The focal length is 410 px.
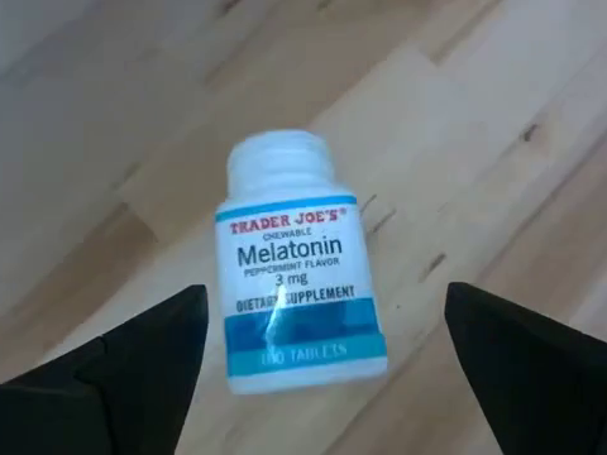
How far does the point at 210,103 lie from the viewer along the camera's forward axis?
191 millimetres

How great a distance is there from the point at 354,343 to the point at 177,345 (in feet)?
0.180

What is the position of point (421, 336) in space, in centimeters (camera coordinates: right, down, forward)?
(4.5, 4.2, 15.6)

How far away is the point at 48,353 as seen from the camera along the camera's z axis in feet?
0.510

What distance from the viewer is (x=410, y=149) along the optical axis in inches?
7.16

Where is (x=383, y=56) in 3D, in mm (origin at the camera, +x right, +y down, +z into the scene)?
(38, -82, 198)

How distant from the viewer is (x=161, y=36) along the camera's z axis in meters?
0.205

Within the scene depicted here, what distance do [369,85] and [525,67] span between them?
7.4 centimetres

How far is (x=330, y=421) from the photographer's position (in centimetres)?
14.7

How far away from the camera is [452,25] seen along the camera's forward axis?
204mm

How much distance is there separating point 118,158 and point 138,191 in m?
0.020

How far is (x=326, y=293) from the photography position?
0.123 meters

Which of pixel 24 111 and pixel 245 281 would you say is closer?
pixel 245 281

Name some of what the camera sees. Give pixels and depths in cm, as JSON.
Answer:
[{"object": "white bottle", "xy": [296, 268], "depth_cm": 12.5}]

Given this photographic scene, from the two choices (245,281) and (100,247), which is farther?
(100,247)

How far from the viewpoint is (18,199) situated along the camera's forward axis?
0.177 metres

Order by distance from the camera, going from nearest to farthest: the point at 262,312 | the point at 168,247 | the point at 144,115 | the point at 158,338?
1. the point at 158,338
2. the point at 262,312
3. the point at 168,247
4. the point at 144,115

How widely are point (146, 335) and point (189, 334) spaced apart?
0.052 ft
